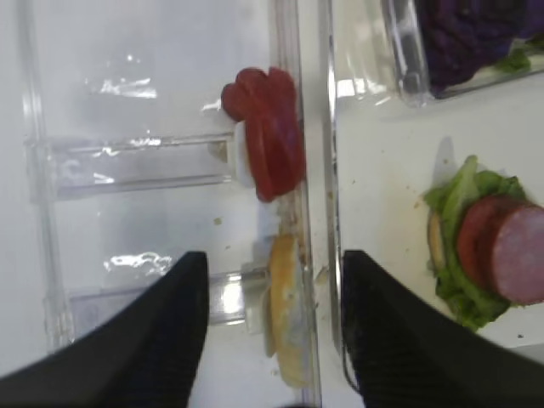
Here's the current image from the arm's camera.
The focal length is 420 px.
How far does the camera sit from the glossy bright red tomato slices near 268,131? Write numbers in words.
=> twenty-four centimetres
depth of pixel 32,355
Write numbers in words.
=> twenty-nine centimetres
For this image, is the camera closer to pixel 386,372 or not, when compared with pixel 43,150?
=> yes
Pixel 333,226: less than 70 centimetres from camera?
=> yes
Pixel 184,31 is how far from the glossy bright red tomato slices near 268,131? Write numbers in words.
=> ten centimetres
